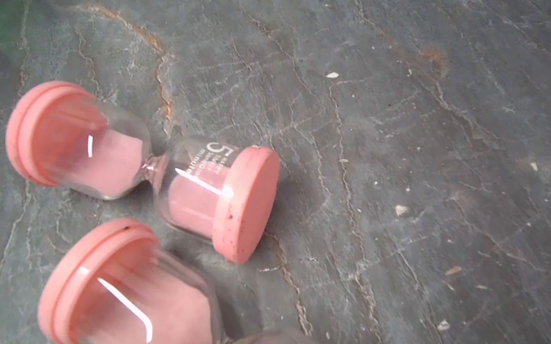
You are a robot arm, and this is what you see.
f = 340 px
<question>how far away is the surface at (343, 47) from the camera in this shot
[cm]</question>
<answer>Roughly 20.0 cm.</answer>
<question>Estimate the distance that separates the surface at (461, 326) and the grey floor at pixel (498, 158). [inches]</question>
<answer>3.1 in or so.</answer>
